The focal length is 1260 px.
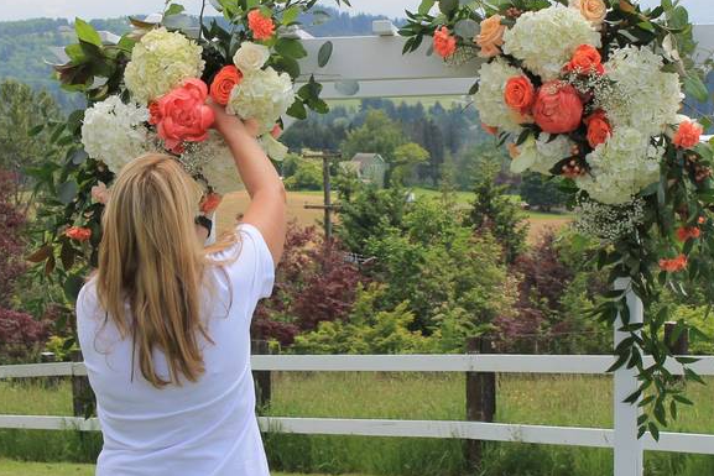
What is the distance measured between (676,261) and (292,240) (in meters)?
16.3

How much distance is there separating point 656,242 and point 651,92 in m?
0.51

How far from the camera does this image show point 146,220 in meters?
2.82

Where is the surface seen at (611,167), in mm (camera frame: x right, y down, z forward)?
(788, -218, 3867)

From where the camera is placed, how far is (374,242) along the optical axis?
63.4 feet

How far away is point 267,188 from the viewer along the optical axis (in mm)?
3407

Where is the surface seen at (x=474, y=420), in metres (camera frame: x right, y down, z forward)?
(0.83, 1.30, 8.90)

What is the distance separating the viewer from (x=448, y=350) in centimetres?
1430

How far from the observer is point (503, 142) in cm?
428

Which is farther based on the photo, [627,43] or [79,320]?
[627,43]

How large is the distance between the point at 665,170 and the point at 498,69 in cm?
62

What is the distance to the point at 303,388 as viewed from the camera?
1065cm

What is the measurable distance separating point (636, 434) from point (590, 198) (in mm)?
812

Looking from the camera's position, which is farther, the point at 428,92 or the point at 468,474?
the point at 468,474

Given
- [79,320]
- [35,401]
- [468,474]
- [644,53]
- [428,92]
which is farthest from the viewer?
[35,401]

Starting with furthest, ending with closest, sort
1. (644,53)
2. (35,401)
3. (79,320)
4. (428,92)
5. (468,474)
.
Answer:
(35,401)
(468,474)
(428,92)
(644,53)
(79,320)

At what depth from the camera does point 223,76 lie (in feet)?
13.5

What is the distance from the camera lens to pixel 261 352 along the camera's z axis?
10.1m

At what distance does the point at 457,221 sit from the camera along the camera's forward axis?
21.4 m

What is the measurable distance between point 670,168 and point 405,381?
6.81 meters

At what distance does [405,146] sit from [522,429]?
2960cm

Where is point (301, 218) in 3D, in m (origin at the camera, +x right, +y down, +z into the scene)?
(-1.99, -0.71, 45.01)

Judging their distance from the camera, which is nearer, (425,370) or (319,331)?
(425,370)
